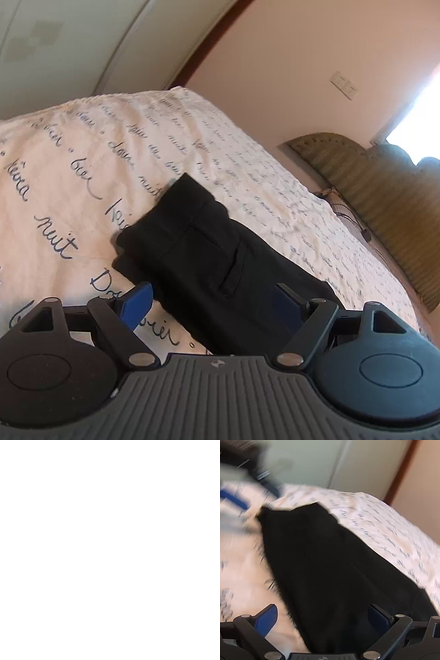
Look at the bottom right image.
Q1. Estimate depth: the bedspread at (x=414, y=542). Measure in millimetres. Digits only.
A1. 508

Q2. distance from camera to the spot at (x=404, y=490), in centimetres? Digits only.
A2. 143.1

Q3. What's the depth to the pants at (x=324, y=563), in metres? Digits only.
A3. 0.238

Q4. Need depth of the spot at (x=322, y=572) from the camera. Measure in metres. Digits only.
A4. 0.221

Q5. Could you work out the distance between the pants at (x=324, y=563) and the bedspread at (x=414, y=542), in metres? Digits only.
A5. 0.399

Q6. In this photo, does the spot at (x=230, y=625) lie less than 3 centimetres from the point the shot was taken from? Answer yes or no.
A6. No.

